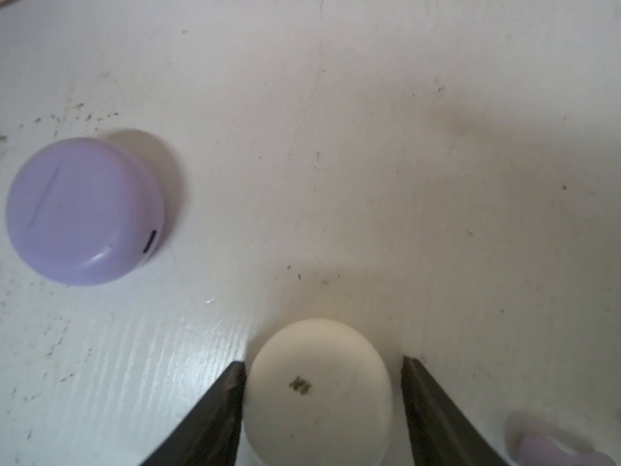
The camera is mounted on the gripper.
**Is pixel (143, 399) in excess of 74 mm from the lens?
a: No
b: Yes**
b

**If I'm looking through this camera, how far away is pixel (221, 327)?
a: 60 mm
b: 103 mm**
b

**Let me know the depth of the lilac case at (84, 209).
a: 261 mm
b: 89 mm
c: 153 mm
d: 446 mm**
b

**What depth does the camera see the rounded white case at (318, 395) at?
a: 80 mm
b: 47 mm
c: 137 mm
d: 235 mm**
a

